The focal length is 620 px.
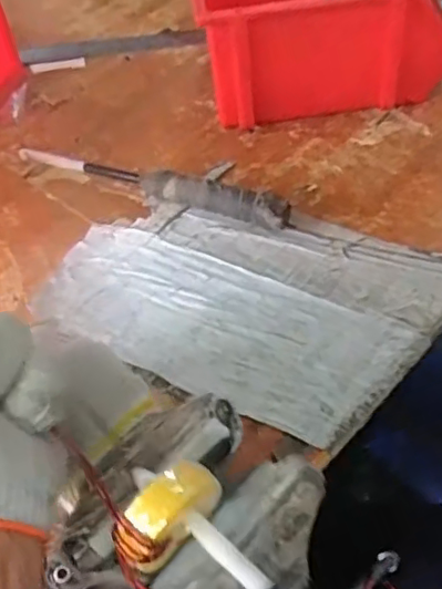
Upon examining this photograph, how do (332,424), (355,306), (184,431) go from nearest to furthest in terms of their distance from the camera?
(184,431)
(332,424)
(355,306)

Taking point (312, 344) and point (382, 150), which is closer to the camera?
point (312, 344)

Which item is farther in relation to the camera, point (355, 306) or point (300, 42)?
point (300, 42)

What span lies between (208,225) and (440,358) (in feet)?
1.356

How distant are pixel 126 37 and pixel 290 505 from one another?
25.35 inches

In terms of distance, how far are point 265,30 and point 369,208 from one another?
0.571 ft

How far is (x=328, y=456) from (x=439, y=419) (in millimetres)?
568

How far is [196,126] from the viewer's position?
64.9 cm

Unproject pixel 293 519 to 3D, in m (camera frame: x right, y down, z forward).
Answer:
(0.033, 0.103, 0.273)

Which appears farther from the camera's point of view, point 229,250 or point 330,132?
point 330,132

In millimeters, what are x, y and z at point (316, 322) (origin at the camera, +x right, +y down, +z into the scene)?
(75, 23, 484)

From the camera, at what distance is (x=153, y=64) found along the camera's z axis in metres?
0.720

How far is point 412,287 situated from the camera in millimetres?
493

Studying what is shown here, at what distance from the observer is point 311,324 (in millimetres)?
483

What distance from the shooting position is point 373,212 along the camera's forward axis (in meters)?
0.553

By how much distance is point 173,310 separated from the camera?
0.507 m

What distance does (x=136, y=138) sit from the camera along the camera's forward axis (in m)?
0.646

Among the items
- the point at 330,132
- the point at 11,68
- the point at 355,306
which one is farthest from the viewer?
the point at 11,68

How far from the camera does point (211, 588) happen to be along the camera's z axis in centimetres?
25.6

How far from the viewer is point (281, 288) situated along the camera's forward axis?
50.9 centimetres

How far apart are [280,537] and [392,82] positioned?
19.02 inches

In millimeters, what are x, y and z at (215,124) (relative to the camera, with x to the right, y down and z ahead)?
(-4, -165, 647)

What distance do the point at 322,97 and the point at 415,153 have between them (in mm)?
106
